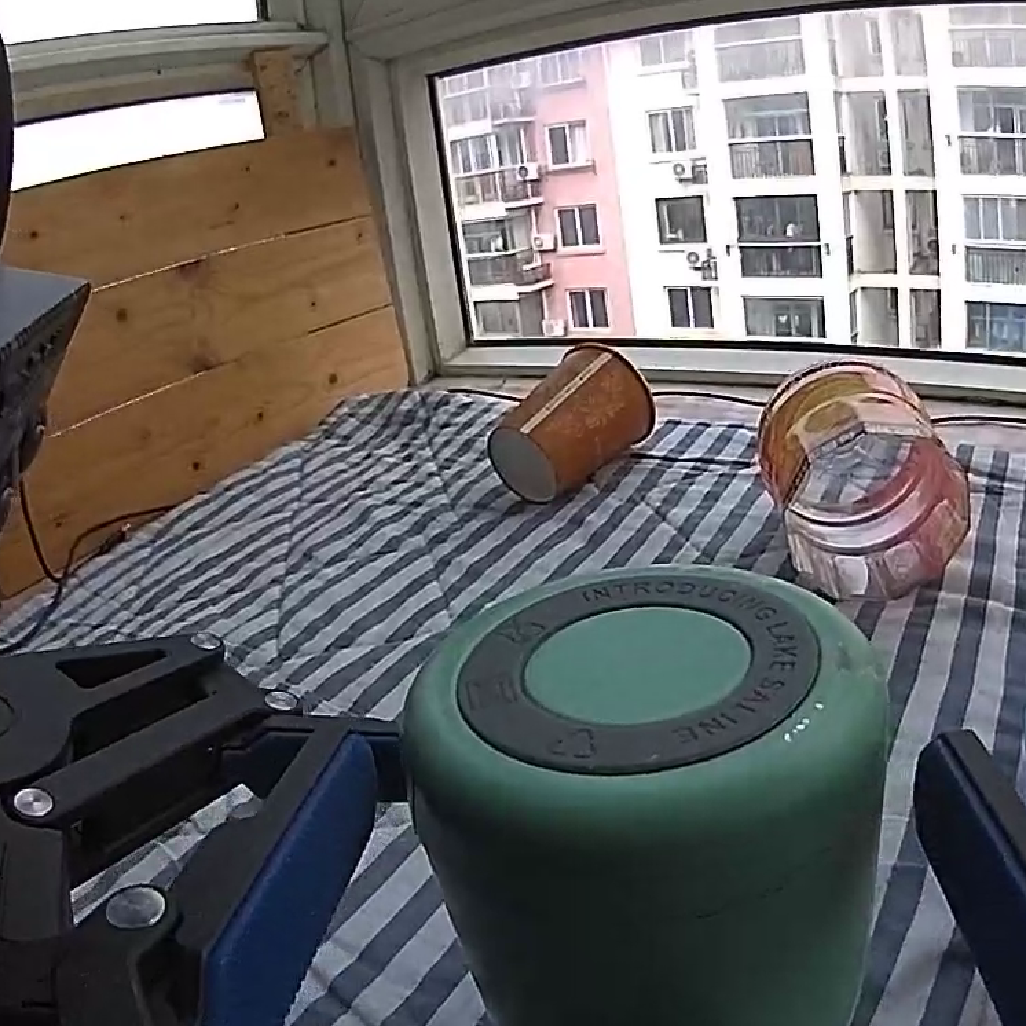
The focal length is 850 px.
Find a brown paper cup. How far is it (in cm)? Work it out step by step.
Location: (586, 410)
Edge pixels: (511, 489), (633, 366)
Size in the image = sqrt((633 - 511)^2 + (489 - 366)^2) = 173 px
True size ≈ 10.4 cm
Depth = focal length * true size / size in the image = 850 * 10.4 / 173 = 51.1 cm
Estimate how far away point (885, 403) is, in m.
0.357
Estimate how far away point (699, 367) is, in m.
0.713
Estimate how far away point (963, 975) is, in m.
0.183
